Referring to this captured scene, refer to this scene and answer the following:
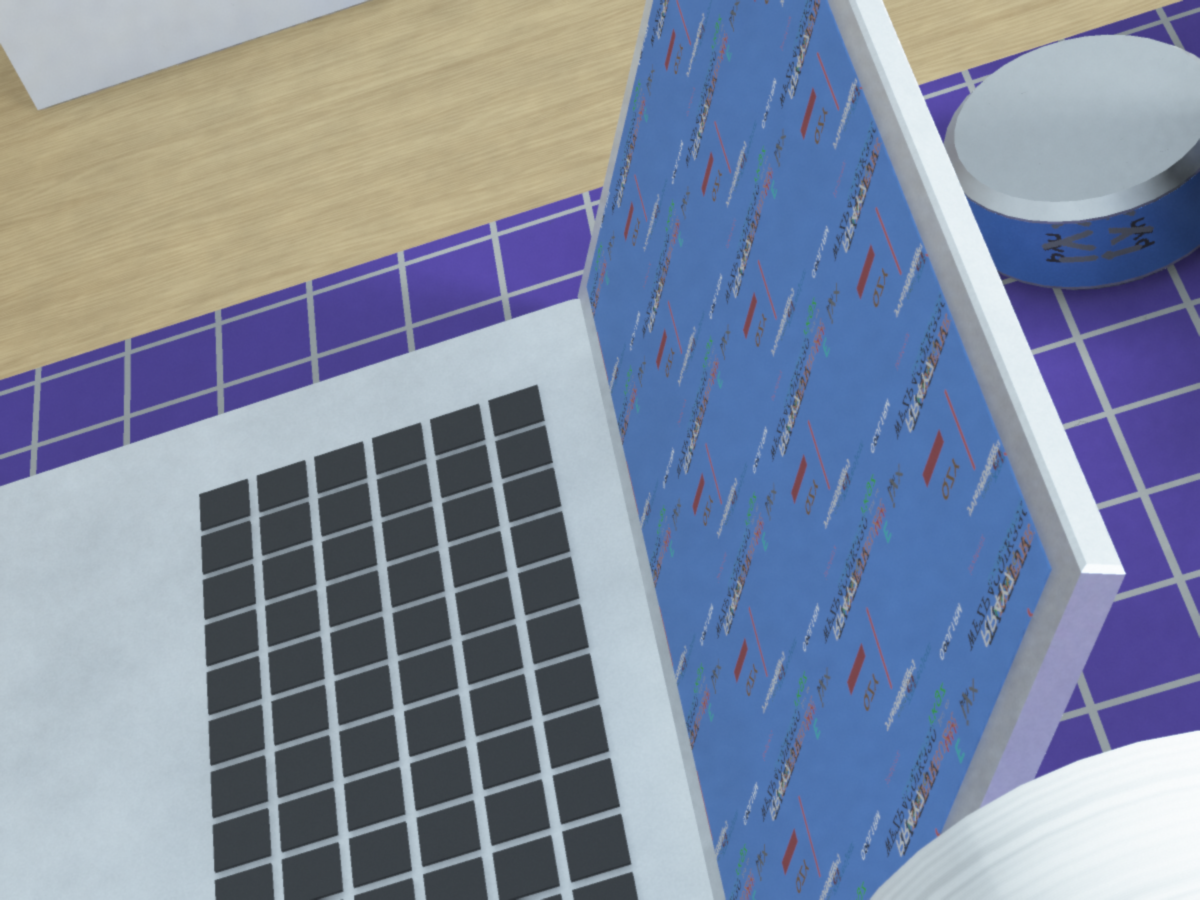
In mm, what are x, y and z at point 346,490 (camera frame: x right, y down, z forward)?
(-77, 12, 764)

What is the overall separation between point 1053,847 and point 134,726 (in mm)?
442

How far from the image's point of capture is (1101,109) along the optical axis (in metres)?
0.752

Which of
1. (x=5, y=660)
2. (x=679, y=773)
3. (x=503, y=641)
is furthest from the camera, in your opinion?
(x=5, y=660)

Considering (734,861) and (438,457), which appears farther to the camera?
(438,457)

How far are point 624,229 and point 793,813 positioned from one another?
9.21 inches

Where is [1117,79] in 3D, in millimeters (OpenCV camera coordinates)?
(156, -112, 759)

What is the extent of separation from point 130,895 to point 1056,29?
1.634m

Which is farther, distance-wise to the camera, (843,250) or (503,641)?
(503,641)

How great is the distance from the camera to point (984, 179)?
0.745 metres

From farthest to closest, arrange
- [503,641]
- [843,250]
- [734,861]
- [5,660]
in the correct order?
1. [5,660]
2. [503,641]
3. [734,861]
4. [843,250]

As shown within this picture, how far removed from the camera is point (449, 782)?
2.202 ft

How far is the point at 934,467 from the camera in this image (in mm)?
487

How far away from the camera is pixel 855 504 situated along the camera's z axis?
0.531m

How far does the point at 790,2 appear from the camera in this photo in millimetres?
592

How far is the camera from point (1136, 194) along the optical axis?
2.375 feet

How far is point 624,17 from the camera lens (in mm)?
2351

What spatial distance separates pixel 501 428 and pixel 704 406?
129 millimetres

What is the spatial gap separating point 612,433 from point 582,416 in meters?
0.016

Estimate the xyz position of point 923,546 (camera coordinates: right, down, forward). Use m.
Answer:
(0.063, 0.019, 0.491)

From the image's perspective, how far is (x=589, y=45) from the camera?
91.97 inches

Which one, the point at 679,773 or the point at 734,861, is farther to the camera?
the point at 679,773

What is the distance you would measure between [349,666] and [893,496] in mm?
247
